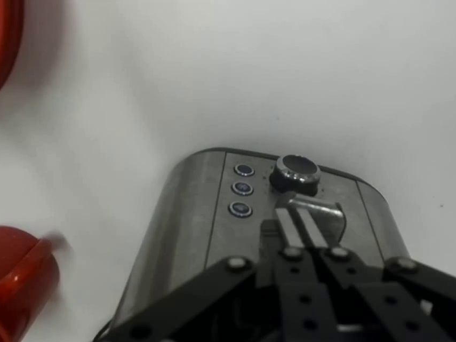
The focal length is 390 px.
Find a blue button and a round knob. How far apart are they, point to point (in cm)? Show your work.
Blue button: pixel (242, 188), depth ≈ 20.4 cm
Round knob: pixel (295, 176), depth ≈ 20.2 cm
Gap across the image ≈ 2.7 cm
Depth gap = 20.4 − 20.2 = 0.2 cm
Distance = √(gap across the image² + depth gap²) = √(2.7² + 0.2²) = 2.7 cm
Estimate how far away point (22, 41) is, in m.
0.236
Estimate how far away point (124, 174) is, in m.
0.271
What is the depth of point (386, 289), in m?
0.103
